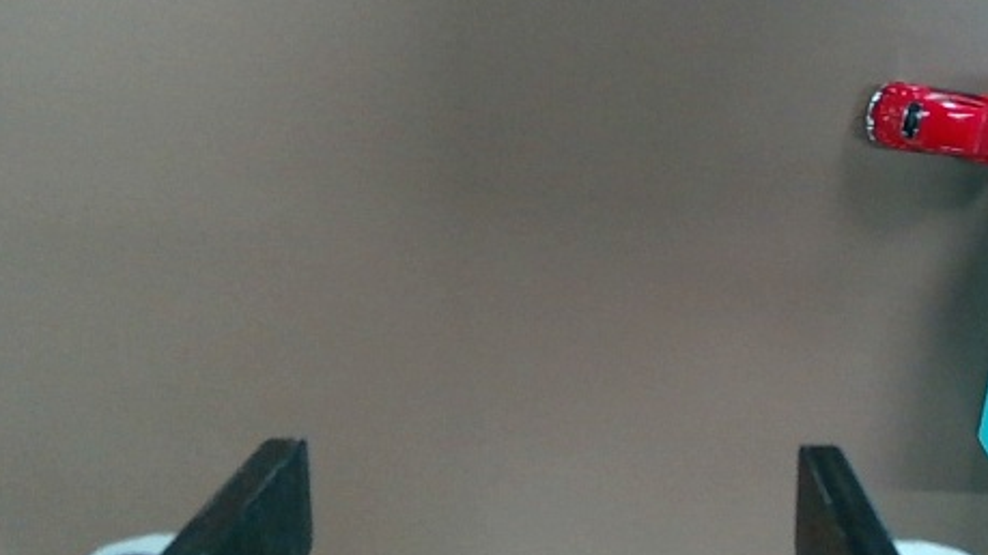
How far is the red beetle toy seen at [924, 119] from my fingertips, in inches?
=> Around 16.2 inches, I'd say.
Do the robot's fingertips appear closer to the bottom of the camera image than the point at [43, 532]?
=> No.
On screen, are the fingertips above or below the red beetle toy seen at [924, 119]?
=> The fingertips appear below the red beetle toy seen at [924, 119] in the picture.
